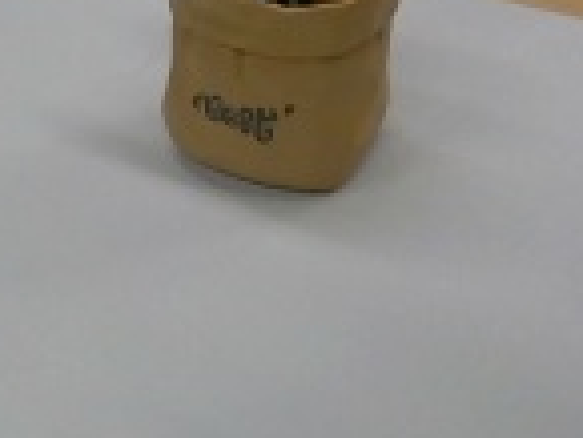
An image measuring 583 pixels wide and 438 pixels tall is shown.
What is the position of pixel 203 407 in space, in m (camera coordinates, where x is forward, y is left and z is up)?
(0.253, 0.026, -0.054)

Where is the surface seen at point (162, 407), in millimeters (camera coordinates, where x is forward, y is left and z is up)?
(252, 37, -54)

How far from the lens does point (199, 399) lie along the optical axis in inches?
10.02

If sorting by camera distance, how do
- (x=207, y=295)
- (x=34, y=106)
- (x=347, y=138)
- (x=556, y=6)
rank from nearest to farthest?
(x=207, y=295), (x=347, y=138), (x=34, y=106), (x=556, y=6)

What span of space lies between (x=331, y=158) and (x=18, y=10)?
214 mm

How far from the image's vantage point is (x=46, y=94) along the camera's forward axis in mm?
372

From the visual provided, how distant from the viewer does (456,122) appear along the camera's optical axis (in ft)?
1.17

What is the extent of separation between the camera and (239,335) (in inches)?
10.73

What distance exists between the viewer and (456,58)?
390 mm

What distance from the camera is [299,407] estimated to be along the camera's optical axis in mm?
254

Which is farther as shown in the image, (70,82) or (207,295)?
(70,82)

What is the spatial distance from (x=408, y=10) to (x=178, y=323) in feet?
0.71

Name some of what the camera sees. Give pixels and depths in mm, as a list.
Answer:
- pot (279, 74): 285 mm

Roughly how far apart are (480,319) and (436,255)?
2.9 cm

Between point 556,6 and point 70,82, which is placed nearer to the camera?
point 70,82

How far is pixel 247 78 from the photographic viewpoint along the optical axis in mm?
290

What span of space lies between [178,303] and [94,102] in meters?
0.12

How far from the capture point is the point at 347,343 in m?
0.27
